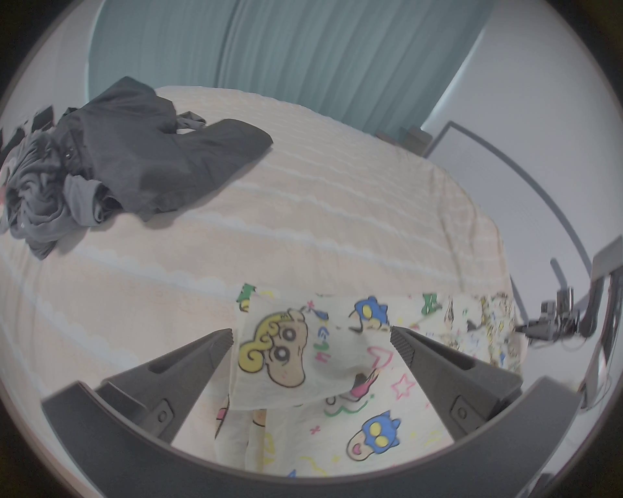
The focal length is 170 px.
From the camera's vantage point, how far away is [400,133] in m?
1.294

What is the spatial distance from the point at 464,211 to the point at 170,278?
0.857 meters

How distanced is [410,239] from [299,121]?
1.957ft

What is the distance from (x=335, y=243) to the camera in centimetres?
20.8

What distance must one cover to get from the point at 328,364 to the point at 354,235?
0.172m

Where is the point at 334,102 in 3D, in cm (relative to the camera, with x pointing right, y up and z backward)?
(18.7, 117.7, -107.0)

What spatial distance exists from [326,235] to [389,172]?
49.1cm

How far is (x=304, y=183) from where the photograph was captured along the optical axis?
0.275 metres

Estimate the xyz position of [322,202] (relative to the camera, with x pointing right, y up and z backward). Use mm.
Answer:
(18, 72, -255)

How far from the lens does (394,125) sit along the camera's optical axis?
1251 millimetres

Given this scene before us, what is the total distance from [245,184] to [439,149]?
1.522 m

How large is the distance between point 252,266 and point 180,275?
0.218ft

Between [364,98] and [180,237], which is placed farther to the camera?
[364,98]

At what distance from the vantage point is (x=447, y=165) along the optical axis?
93.7 centimetres

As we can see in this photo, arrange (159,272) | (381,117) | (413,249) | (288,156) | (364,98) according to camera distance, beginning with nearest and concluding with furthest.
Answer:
(159,272) → (413,249) → (288,156) → (364,98) → (381,117)

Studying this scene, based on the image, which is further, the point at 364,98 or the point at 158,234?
the point at 364,98

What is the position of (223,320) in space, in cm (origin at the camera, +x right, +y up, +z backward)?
(-7.0, -5.7, -11.9)

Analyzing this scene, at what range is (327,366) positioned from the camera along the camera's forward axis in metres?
0.098

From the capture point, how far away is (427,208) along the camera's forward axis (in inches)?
18.24

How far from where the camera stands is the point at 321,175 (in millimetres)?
316

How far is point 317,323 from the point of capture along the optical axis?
0.385 ft

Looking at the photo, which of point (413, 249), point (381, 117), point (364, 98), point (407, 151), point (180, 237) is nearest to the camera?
point (180, 237)

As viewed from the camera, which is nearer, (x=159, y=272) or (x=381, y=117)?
(x=159, y=272)
